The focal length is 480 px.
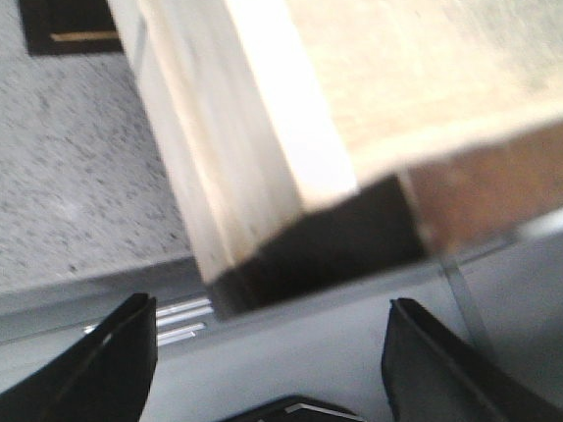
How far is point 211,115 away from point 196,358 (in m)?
0.922

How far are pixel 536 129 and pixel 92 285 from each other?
190mm

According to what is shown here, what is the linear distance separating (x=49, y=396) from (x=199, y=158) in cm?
5.7

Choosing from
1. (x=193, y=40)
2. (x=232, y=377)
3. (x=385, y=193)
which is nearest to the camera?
(x=385, y=193)

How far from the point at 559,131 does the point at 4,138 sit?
21.8 cm

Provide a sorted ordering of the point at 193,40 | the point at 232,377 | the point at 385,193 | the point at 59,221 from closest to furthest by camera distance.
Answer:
the point at 385,193 → the point at 193,40 → the point at 59,221 → the point at 232,377

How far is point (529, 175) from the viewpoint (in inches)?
3.69

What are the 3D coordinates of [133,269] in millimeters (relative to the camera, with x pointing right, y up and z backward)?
(-67, -26, -221)

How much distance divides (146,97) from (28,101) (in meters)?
0.130

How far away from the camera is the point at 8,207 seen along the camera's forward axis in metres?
0.210

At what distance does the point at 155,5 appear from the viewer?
0.115m

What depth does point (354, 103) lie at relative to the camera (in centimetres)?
14.0

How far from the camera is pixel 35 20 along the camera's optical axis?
0.724 ft

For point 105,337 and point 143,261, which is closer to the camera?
point 105,337

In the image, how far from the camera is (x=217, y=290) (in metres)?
0.120

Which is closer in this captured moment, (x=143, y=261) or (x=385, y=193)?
(x=385, y=193)

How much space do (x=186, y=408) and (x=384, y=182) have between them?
3.173ft

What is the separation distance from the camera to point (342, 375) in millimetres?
988

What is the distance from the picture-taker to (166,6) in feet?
0.367

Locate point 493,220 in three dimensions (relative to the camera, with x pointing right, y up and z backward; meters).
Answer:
(0.037, -0.002, -0.086)

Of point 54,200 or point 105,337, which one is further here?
point 54,200

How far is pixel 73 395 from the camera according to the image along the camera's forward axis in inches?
2.85

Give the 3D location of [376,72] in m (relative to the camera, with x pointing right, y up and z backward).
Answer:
(0.029, 0.042, -0.147)
